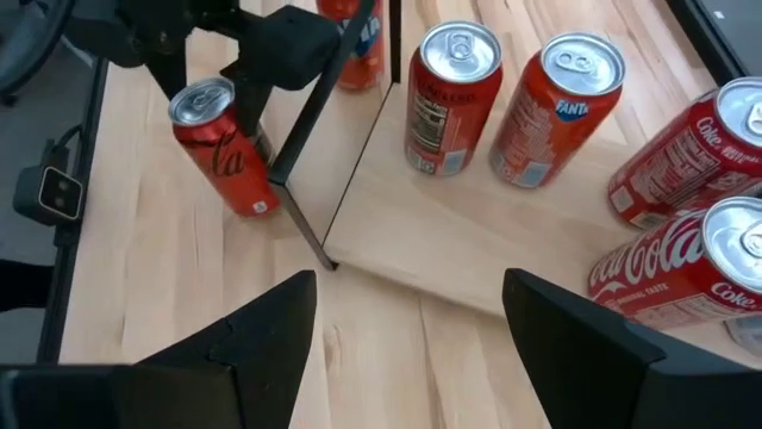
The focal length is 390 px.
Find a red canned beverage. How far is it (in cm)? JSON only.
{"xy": [220, 149], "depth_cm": 29.5}
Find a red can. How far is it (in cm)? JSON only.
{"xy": [697, 165], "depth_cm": 25.4}
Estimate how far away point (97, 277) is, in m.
0.371
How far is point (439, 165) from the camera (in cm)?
34.4
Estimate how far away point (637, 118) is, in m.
0.428
